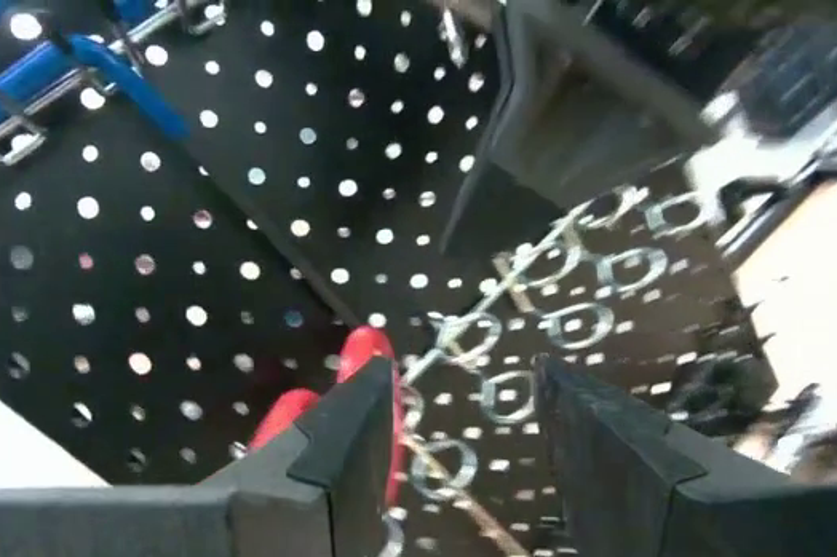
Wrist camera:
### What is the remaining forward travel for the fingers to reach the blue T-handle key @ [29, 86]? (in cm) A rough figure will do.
approx. 6 cm

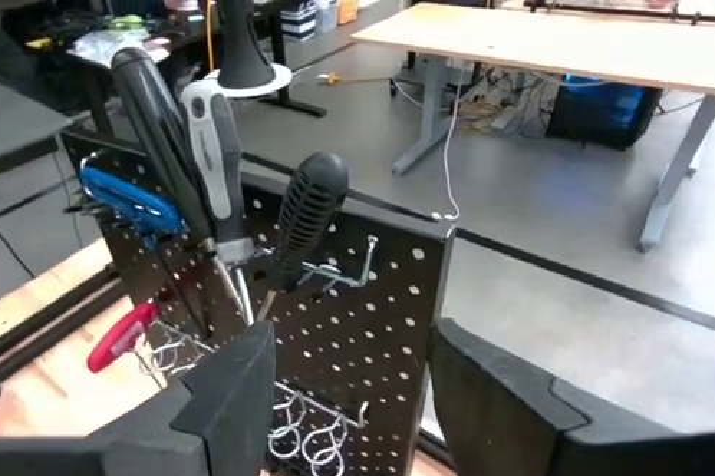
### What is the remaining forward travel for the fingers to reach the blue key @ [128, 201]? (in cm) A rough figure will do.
approx. 21 cm

